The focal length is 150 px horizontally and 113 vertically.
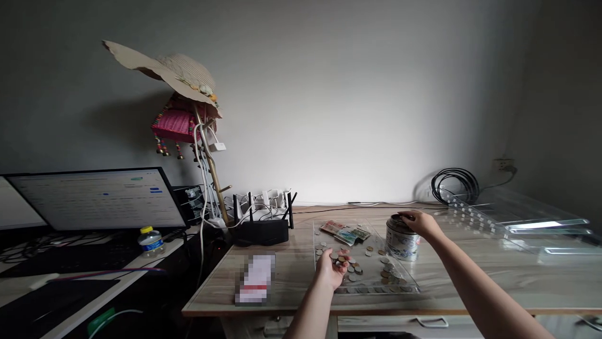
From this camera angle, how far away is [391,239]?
0.475 meters

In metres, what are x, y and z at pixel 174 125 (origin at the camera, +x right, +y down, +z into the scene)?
(-0.522, -0.243, 0.629)

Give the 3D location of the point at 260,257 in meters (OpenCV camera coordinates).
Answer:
(-0.140, 0.405, 0.524)

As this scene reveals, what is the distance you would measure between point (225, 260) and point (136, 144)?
3.435 feet

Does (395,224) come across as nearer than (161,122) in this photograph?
Yes

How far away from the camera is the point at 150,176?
59.1 cm

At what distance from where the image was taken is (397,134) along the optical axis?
121.5 cm

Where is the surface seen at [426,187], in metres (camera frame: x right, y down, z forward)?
(0.799, 0.149, 0.921)

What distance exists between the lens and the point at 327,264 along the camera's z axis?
1.230 feet

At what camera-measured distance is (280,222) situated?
66.4cm

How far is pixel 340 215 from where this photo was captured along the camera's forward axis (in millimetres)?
825

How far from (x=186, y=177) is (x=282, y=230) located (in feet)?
2.475

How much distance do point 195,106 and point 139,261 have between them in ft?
2.775

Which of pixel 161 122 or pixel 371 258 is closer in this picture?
pixel 371 258

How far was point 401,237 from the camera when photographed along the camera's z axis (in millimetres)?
451

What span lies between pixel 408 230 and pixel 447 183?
2.635ft

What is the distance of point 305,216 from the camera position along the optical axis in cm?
85.0

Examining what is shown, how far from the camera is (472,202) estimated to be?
870mm

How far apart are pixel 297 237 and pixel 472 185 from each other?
3.860 feet

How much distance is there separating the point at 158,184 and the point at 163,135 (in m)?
0.316
